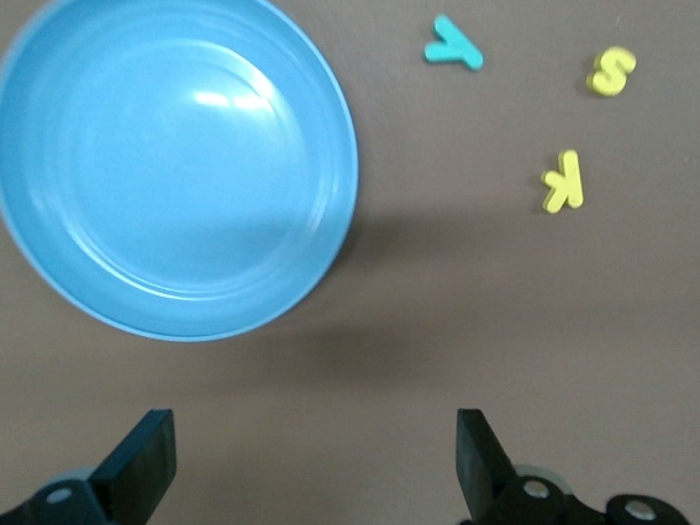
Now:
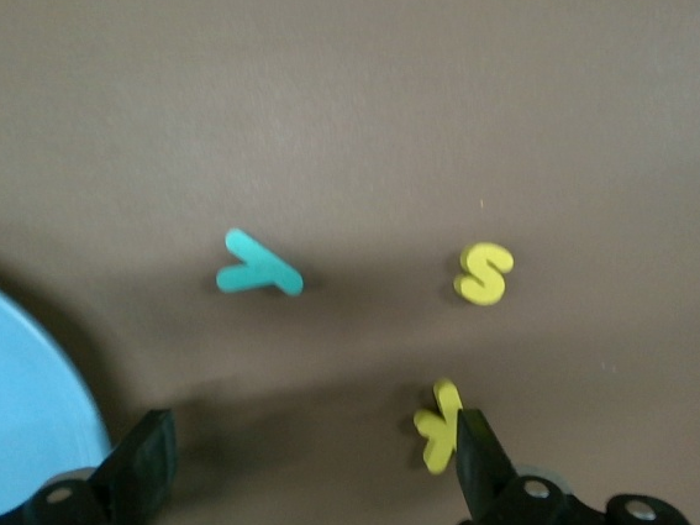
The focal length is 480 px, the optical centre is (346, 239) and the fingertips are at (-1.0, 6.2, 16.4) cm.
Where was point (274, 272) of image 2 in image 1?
[465, 51]
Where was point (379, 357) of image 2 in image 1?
[525, 127]
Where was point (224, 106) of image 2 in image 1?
out of view
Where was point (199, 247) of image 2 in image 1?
[415, 24]
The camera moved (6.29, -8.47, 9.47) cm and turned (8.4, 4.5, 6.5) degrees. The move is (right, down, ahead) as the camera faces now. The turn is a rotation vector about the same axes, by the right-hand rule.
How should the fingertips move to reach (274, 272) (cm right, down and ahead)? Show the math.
Same point in image 1: (465, 51)
Lens distortion: small
Without the rotation = (465, 51) rotated by (-8.4, -4.5, -6.5) degrees = (404, 121)
Shift in y = 121 - 272 = -151 px
Pixels from centre = 121 - 239 = -118 px
Depth = (focal length * move down - pixels from centre * move ahead) / shift = (480 * (-8.47) - (-118) * 9.47) / (-151) = (-4065.6 - (-1117.46)) / (-151) = -2948.14 / (-151) = 19.5 cm
Right of the camera = (x - centre x) * depth / focal length = (274 - 346) * 19.5 / 480 = -2.9 cm
Down from the camera = (y - centre y) * depth / focal length = (272 - 239) * 19.5 / 480 = 1.3 cm
From the fingertips = (right, down, depth) - fingertips = (-2.9, 1.3, 19.5) - (-1.0, 6.2, 16.4) = (-1.9, -4.9, 3.1) cm
If I closed now, would that point be between the fingertips? no
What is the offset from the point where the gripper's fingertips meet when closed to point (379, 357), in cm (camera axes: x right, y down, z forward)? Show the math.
Same point in image 1: (525, 127)
Lens distortion: small
Without the rotation = (525, 127) rotated by (-8.4, -4.5, -6.5) degrees = (470, 185)
Shift in y = 185 - 357 = -172 px
Pixels from centre = 185 - 239 = -54 px
Depth = (focal length * move down - pixels from centre * move ahead) / shift = (480 * (-8.47) - (-54) * 9.47) / (-172) = (-4065.6 - (-511.38)) / (-172) = -3554.22 / (-172) = 20.7 cm
Right of the camera = (x - centre x) * depth / focal length = (379 - 346) * 20.7 / 480 = 1.4 cm
Down from the camera = (y - centre y) * depth / focal length = (357 - 239) * 20.7 / 480 = 5.1 cm
From the fingertips = (right, down, depth) - fingertips = (1.4, 5.1, 20.7) - (-1.0, 6.2, 16.4) = (2.4, -1.1, 4.3) cm
If I closed now, would that point be between the fingertips? no
